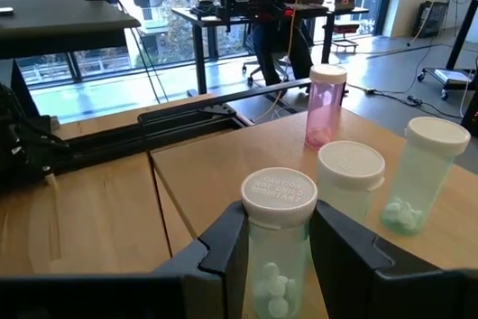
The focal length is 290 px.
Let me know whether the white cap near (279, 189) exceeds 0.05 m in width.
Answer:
No.
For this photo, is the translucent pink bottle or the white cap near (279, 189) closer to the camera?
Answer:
white cap
